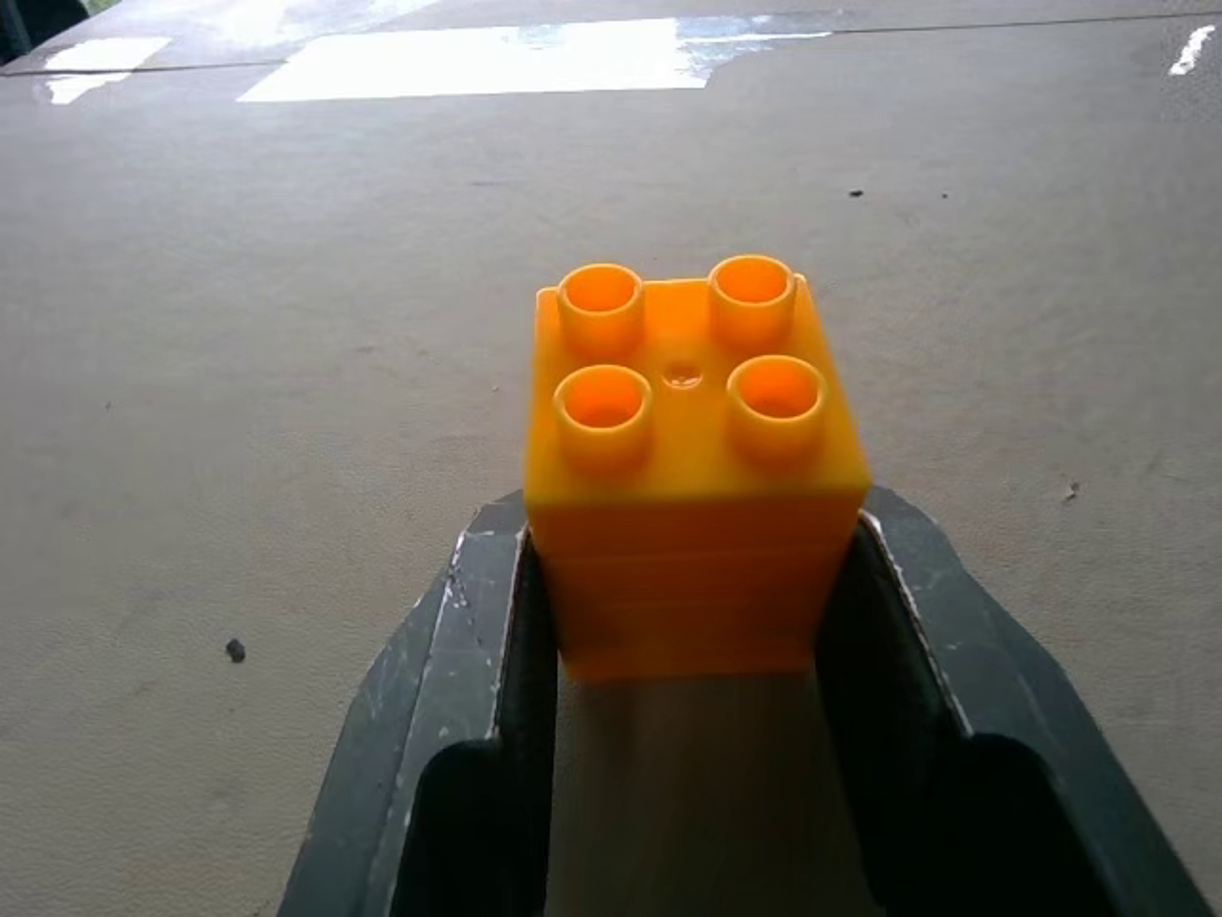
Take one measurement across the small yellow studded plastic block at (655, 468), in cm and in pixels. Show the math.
Actual size ~ 3.3 cm
Edges: (526, 475), (864, 458)
Apparent size = sqrt((864 - 526)**2 + (475 - 458)**2) = 338 px
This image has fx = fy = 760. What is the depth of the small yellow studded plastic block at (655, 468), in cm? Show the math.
Depth = focal length * actual size / apparent size = 760 * 3.3 / 338 = 7.4 cm
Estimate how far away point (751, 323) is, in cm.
8.1
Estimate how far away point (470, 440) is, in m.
0.133
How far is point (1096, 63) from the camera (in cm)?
22.4
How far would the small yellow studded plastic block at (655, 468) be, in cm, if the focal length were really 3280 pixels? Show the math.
Depth = focal length * actual size / apparent size = 3280 * 3.3 / 338 = 32.0 cm
